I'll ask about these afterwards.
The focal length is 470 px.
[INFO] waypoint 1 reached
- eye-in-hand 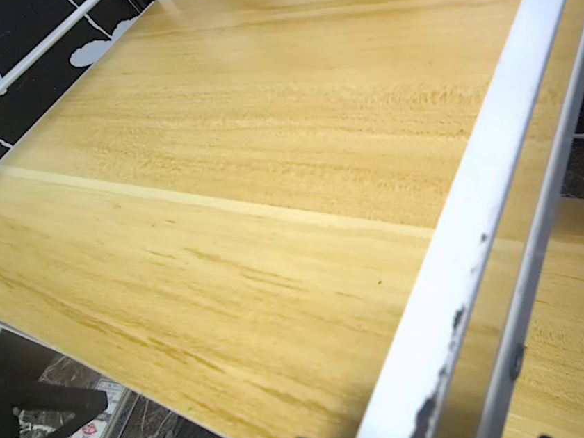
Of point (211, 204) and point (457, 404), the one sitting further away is point (211, 204).
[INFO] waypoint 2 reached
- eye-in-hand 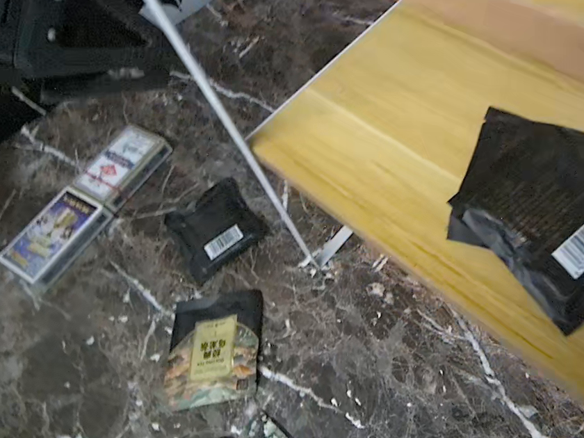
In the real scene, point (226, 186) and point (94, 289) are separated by 0.151 m, point to point.
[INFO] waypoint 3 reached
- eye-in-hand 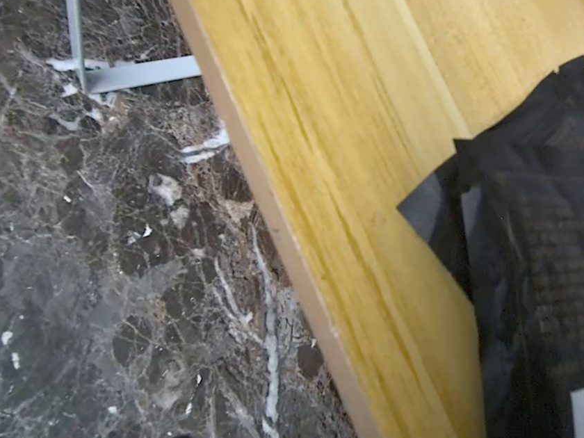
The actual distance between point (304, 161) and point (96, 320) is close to 0.168 m.
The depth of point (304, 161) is 0.105 m.
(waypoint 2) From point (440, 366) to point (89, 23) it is 0.323 m.
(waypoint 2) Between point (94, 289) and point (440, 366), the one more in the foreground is point (440, 366).
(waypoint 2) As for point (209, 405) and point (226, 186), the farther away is point (226, 186).
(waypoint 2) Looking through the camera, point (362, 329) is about 0.408 m away.
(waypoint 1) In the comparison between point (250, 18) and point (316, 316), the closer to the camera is point (316, 316).
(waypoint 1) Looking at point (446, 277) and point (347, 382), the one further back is point (347, 382).
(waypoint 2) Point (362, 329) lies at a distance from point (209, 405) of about 0.135 m.
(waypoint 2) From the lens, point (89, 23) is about 0.294 m away.
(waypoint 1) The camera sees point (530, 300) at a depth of 0.098 m.
